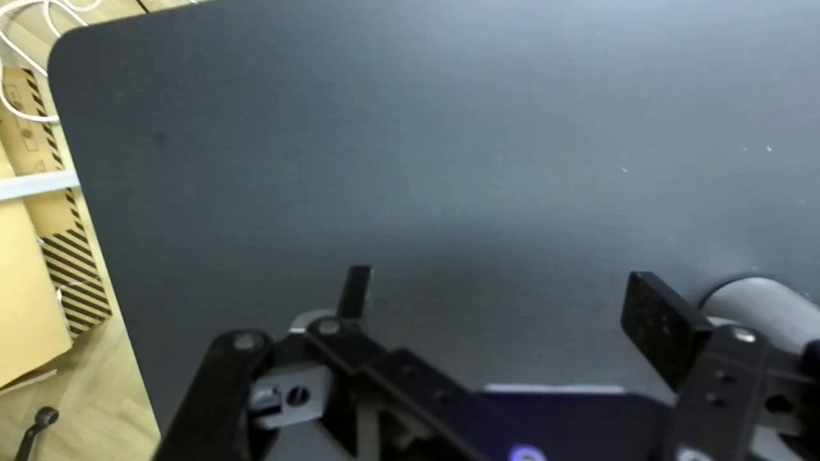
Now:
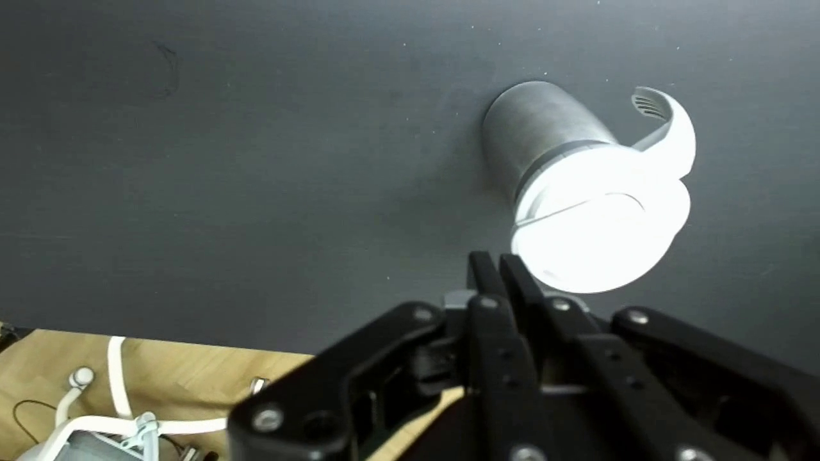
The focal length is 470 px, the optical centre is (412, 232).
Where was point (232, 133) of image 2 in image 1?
[444, 360]
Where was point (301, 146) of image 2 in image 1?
[511, 363]
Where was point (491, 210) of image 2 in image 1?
hidden
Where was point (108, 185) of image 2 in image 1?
hidden
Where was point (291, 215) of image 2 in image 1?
hidden
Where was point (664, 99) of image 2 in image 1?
out of view
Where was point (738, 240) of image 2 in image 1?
out of view
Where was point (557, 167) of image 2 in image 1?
out of view
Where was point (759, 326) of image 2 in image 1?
out of view
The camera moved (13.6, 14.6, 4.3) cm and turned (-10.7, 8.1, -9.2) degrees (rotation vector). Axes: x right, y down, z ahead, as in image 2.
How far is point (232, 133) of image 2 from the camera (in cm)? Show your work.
Match in image 1: (444, 360)
Lens distortion: small
With the camera's turn undone = (444, 360) rotated by (10.7, -8.1, 9.2) degrees = (364, 268)
Disparity in y = 268 - 133 = 135 px
Pixels from centre = 268 - 232 = 36 px
Depth = (focal length · move down - pixels from centre · move ahead) / disparity = (470 · 14.6 - 36 · 4.3) / 135 = (6862 - 154.8) / 135 = 6707.2 / 135 = 49.7 cm
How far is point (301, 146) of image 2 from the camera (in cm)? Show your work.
Match in image 1: (511, 363)
Lens distortion: small
With the camera's turn undone = (511, 363) rotated by (10.7, -8.1, 9.2) degrees = (427, 279)
Disparity in y = 279 - 146 = 133 px
Pixels from centre = 279 - 232 = 47 px
Depth = (focal length · move down - pixels from centre · move ahead) / disparity = (470 · 14.6 - 47 · 4.3) / 133 = (6862 - 202.1) / 133 = 6659.9 / 133 = 50.1 cm
